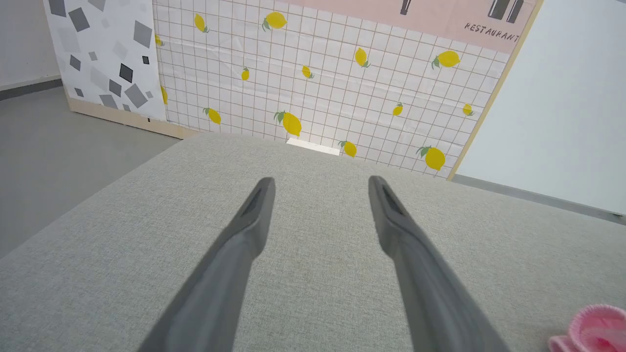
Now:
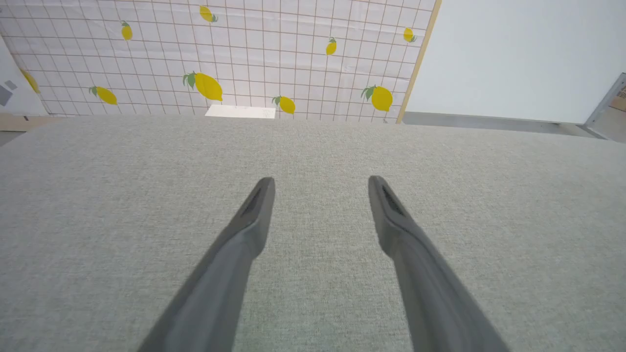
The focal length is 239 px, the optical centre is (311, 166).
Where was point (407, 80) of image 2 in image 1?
[461, 146]
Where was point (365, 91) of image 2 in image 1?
[420, 149]
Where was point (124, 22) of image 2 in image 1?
[245, 68]
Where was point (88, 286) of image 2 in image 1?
[270, 228]
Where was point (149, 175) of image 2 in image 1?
[288, 179]
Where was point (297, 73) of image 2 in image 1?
[364, 125]
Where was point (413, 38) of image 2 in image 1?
[471, 112]
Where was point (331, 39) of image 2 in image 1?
[399, 103]
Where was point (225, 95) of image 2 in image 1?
[302, 132]
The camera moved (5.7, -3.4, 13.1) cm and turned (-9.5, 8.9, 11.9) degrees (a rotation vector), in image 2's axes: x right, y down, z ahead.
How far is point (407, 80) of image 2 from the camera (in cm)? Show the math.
Same point in image 1: (461, 146)
Lens distortion: small
With the camera's turn undone = (461, 146) rotated by (9.5, -8.9, -11.9) degrees = (407, 83)
Parallax in y = 83 - 80 = 3 px, too small to triangulate
Depth by eye ≈ 79.5 cm
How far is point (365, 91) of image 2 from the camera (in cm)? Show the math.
Same point in image 1: (420, 149)
Lens distortion: small
With the camera's turn undone = (420, 149) rotated by (9.5, -8.9, -11.9) degrees = (371, 92)
Parallax in x = 371 - 365 = 6 px, too small to triangulate
Depth by eye ≈ 80.9 cm
